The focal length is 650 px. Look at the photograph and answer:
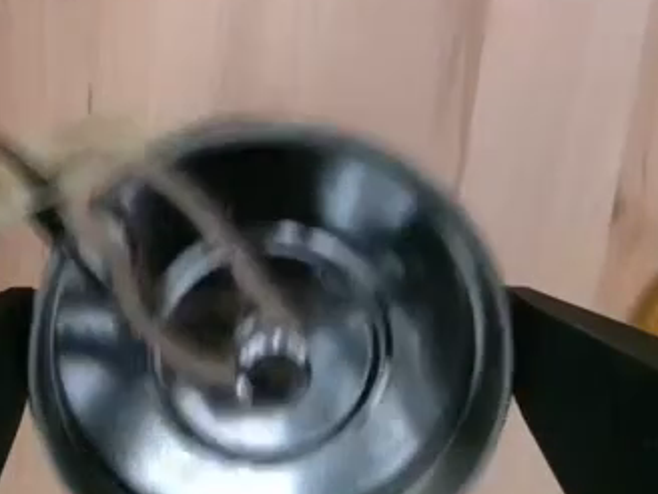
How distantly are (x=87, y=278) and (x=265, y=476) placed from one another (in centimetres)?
4.2

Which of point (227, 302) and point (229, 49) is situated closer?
point (227, 302)

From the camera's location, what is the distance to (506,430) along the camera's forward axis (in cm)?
21.4

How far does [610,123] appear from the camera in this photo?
202 mm

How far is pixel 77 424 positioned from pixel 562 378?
0.07 m

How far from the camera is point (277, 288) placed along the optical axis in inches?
3.87

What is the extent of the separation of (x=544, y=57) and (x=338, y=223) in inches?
4.84

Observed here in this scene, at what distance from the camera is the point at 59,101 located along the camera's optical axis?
170mm

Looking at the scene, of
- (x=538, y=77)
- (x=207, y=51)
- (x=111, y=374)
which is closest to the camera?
(x=111, y=374)

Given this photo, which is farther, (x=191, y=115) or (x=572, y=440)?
(x=191, y=115)

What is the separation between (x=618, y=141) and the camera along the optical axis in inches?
8.02

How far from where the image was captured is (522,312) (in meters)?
0.10

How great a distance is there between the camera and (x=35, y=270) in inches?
6.99

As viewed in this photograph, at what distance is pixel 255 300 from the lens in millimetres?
97

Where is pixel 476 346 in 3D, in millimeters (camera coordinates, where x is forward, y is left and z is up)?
(105, -22, -15)

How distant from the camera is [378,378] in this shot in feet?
0.34

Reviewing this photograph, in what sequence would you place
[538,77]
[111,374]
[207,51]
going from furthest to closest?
[538,77] > [207,51] > [111,374]

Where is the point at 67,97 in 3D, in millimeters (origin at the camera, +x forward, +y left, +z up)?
(170, 73, 42)

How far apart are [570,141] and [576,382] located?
122 mm

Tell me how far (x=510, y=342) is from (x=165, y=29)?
0.12m

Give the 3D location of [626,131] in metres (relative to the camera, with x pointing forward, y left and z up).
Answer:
(0.204, -0.085, 0.034)
